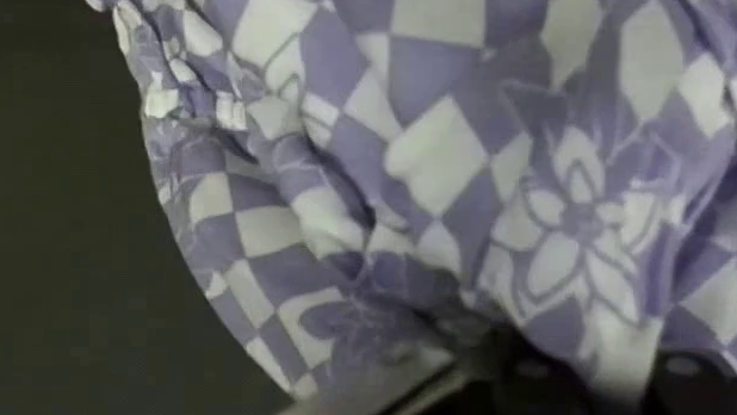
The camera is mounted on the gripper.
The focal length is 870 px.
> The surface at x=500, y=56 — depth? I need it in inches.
5.1 in
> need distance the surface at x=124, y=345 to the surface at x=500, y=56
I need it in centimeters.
37.8 cm
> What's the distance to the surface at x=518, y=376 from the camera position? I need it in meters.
0.123 m
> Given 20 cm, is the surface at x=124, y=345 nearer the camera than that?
no
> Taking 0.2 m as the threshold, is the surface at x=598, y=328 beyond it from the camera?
no
